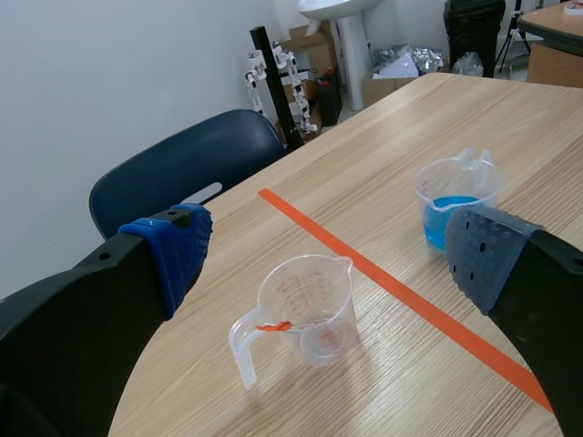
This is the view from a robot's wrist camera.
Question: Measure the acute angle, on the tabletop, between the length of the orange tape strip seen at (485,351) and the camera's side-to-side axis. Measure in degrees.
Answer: approx. 56 degrees

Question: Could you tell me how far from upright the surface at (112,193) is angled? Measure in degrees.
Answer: approx. 31 degrees

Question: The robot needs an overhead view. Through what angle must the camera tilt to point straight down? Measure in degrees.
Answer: approx. 54 degrees

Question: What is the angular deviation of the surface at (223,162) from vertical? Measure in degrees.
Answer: approx. 18 degrees

